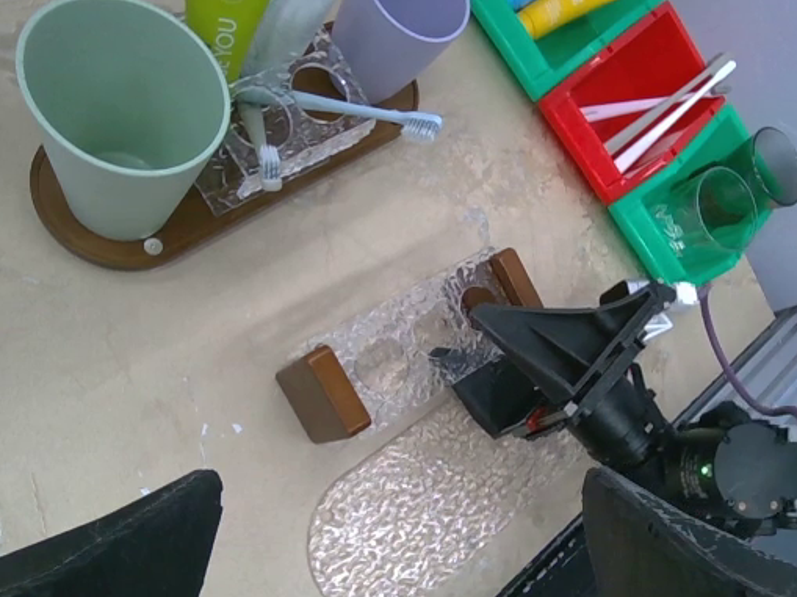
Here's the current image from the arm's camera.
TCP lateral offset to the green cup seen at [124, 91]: 0.160 m to the left
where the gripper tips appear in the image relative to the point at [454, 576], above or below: above
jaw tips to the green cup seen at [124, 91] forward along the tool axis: 0.259 m
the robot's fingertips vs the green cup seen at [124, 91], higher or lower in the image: lower
